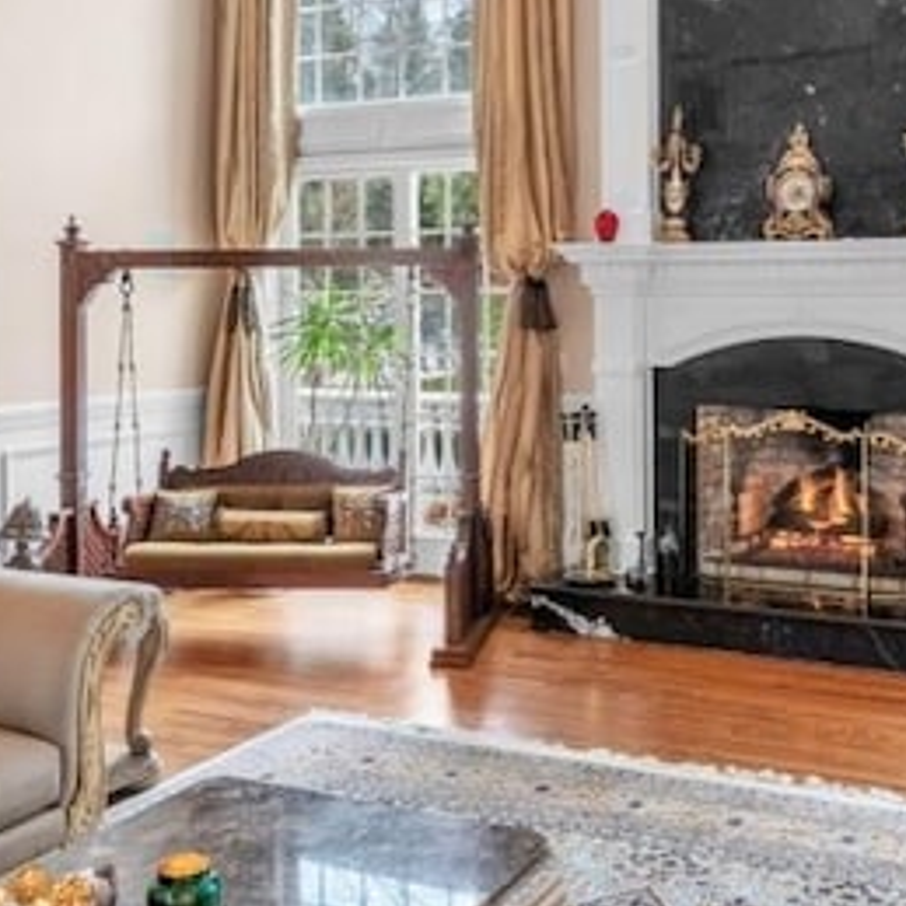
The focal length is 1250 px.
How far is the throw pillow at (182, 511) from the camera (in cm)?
546.1
